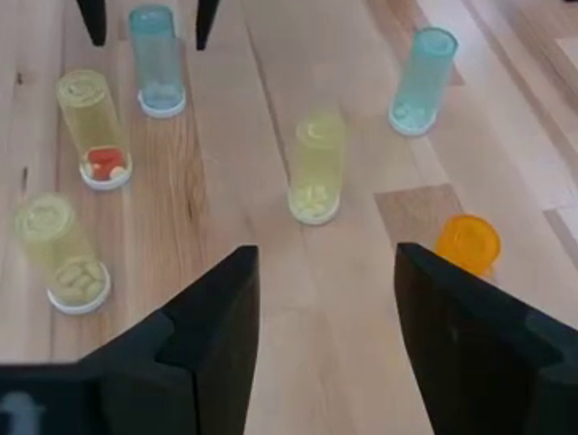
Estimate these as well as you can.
Suppose the camera faces due south. Is the pale yellow pill bottle @ (47, 226) on the east or west side of the small orange translucent pill bottle @ (468, 245)?
east
If the small orange translucent pill bottle @ (468, 245) were moved to the other side of the pale yellow pill bottle @ (47, 226), which way would it travel in the picture, right or left?
left
